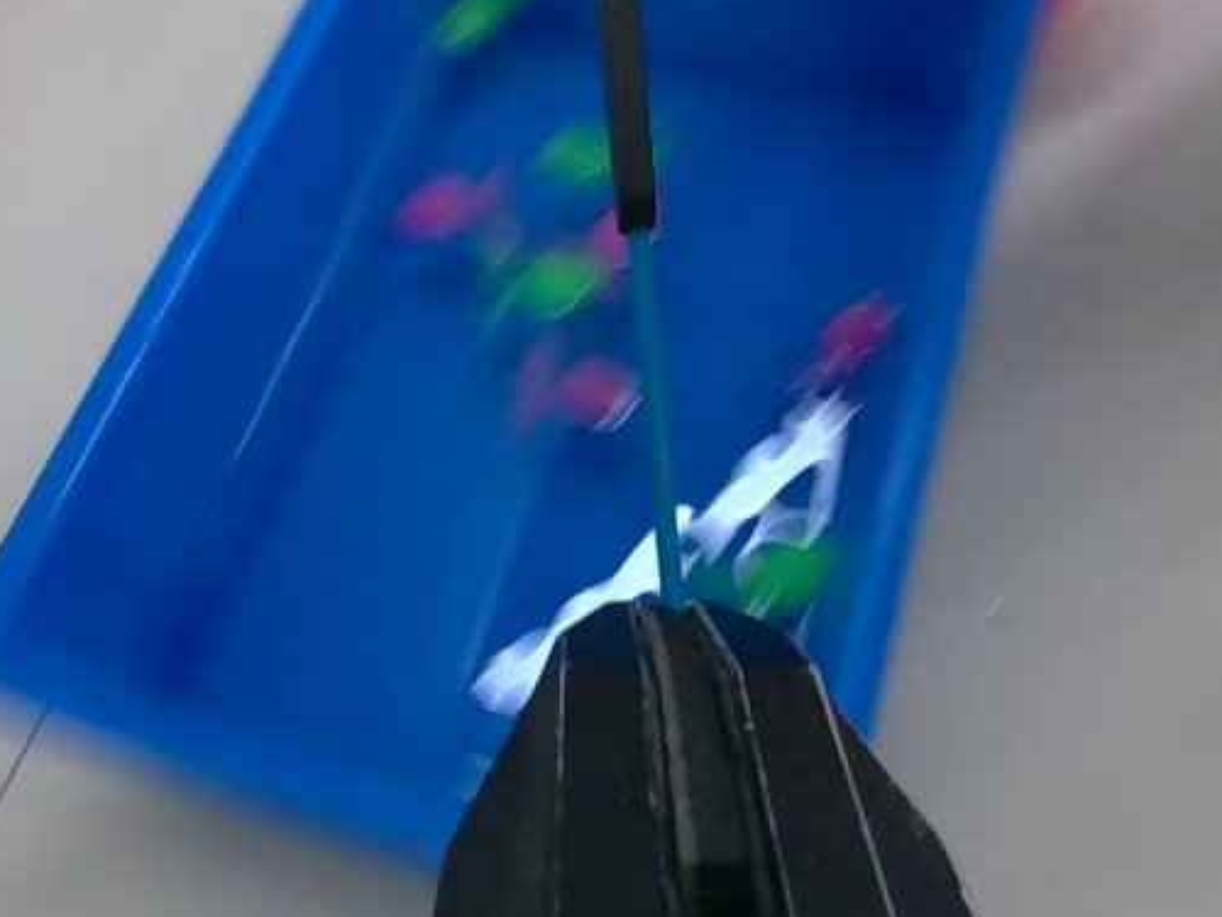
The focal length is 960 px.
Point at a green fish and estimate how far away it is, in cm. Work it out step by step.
Pixel: (551, 284)
Endpoints: (491, 326), (593, 258)
Apparent span = √((593 − 491)² + (326 − 258)²) = 123 px
Physical span ≈ 3.7 cm
Depth = focal length × physical span / apparent span = 960 × 3.7 / 123 = 28.9 cm
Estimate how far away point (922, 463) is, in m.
0.218
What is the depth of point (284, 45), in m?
0.266
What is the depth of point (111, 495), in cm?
23.1
